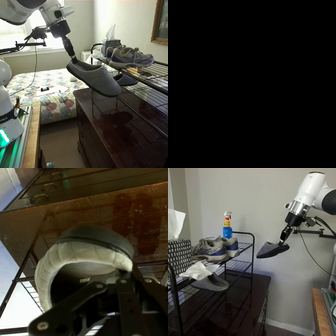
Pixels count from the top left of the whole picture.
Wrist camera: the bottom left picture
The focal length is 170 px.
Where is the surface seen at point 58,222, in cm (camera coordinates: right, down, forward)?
(-8.7, -10.3, 60.3)

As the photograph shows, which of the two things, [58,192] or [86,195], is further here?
[58,192]

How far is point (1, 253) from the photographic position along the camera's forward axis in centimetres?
108.4

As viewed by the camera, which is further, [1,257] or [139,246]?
[1,257]

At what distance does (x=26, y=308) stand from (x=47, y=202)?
35.86 inches

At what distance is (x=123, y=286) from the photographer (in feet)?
0.386

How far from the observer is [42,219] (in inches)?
23.60

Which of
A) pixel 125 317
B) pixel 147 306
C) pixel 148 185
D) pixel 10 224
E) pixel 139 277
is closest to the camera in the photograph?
pixel 125 317

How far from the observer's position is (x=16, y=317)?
113.6cm

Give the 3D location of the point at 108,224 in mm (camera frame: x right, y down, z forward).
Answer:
(88, -98, 600)

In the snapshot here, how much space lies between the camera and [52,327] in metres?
0.084

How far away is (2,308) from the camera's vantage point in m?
0.505

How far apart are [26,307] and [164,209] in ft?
3.619

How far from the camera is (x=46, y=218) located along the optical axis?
59.7 centimetres

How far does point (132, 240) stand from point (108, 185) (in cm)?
21.8

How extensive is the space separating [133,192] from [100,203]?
0.350 ft

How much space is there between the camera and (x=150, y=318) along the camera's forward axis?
8.9 centimetres

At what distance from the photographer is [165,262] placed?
0.498 metres

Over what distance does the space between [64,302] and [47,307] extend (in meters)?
0.091

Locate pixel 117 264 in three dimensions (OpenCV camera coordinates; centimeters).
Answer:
(2.9, 1.1, 14.5)

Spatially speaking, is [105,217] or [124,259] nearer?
[124,259]

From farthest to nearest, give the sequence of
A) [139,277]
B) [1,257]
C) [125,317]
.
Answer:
1. [1,257]
2. [139,277]
3. [125,317]

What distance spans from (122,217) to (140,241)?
0.443ft
